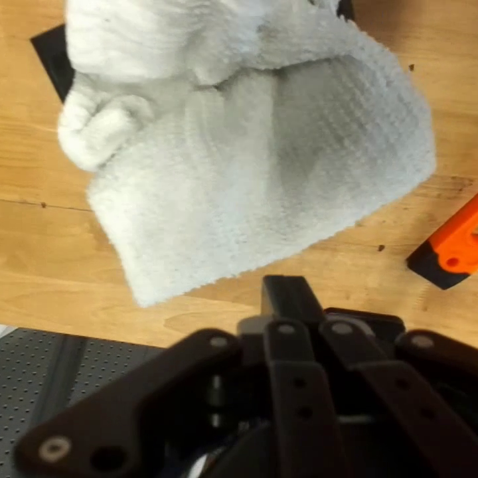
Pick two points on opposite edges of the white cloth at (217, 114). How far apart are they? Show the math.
Physical span ≈ 14.1 cm
Opposite edges: (76, 164), (391, 53)
Span in pixels = √((391 - 76)² + (164 - 53)²) = 334 px
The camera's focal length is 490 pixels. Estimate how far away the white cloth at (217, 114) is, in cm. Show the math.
Distance = focal length × physical span / span in pixels = 490 × 14.1 / 334 = 20.7 cm
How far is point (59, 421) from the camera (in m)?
0.09
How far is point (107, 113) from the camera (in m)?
0.21
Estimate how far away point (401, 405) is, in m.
0.09
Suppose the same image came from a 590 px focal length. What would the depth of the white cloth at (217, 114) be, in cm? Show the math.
Distance = focal length × physical span / span in pixels = 590 × 14.1 / 334 = 24.9 cm
